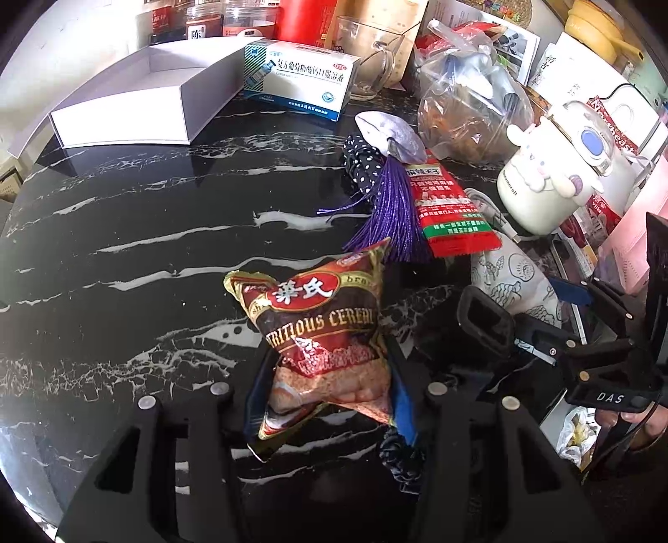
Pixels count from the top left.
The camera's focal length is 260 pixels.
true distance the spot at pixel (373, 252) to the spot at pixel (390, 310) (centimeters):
6.9
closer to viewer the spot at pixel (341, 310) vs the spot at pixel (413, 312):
spot at pixel (341, 310)
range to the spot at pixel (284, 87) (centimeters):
24.7
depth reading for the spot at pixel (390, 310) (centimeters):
17.1
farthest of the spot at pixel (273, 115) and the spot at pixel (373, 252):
spot at pixel (273, 115)
